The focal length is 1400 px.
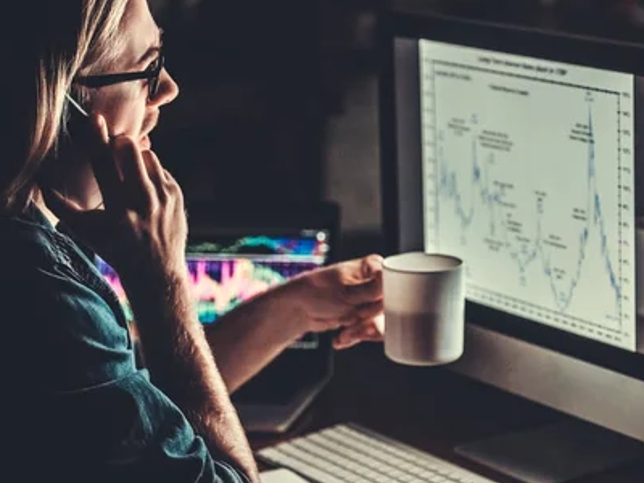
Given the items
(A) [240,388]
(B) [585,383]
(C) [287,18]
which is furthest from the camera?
(C) [287,18]

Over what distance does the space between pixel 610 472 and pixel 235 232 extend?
0.60 meters

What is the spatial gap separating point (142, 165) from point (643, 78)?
515 millimetres

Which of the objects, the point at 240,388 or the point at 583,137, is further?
the point at 240,388

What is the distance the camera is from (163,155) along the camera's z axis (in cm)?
269

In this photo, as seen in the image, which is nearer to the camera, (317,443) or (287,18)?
(317,443)

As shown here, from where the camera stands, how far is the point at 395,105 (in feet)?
5.78

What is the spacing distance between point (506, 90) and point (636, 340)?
0.32 meters

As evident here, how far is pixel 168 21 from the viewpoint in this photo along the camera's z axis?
9.63 ft

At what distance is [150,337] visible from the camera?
134cm

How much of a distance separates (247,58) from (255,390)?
108 centimetres

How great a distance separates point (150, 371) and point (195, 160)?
4.82 ft

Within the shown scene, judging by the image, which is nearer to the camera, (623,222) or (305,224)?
(623,222)

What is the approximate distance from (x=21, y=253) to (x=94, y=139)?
0.56 feet

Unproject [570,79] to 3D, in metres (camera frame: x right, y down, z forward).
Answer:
(0.27, -0.17, 1.51)

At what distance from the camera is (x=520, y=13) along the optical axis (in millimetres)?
3944

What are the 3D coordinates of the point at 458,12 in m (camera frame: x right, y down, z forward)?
(0.38, -0.64, 3.90)

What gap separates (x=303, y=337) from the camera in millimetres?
1882

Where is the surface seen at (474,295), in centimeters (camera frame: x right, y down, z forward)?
(19, 7, 172)

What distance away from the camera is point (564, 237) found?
1552mm

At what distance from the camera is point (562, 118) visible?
5.00 feet

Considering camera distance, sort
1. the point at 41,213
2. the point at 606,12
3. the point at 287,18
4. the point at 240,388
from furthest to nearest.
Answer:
the point at 606,12, the point at 287,18, the point at 240,388, the point at 41,213

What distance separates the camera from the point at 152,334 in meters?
1.34
